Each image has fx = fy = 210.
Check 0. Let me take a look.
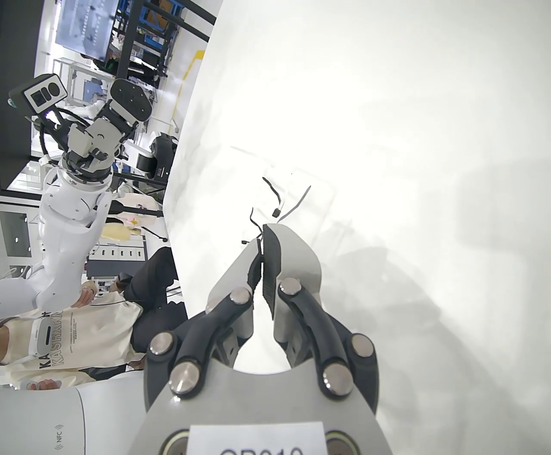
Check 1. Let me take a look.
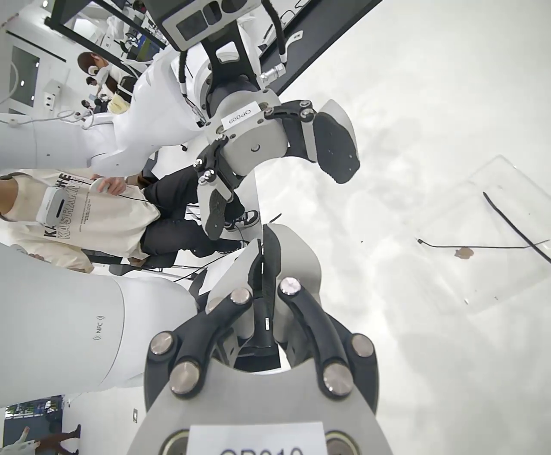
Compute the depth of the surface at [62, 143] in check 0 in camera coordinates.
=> 12.2 inches
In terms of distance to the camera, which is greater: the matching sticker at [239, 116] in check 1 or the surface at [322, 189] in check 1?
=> The surface at [322, 189] in check 1
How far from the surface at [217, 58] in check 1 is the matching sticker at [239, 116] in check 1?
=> 2.2 inches
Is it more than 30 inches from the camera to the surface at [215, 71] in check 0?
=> No
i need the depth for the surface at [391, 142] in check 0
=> 4.7 inches
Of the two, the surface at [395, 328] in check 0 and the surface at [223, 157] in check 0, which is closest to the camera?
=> The surface at [395, 328] in check 0
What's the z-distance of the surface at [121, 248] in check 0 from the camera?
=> 89.6 inches
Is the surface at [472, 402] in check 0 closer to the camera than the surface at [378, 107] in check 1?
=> Yes
